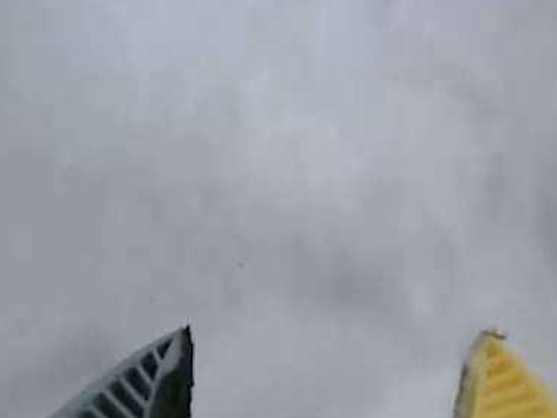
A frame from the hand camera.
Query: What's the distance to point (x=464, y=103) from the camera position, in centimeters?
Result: 15.1 cm
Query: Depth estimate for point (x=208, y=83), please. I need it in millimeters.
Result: 150 mm
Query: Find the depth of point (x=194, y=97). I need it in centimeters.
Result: 14.9 cm
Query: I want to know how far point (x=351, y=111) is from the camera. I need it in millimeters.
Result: 150 mm
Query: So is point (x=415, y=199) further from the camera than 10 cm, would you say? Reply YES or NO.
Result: YES
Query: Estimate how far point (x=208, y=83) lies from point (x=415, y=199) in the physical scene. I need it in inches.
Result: 2.1 in
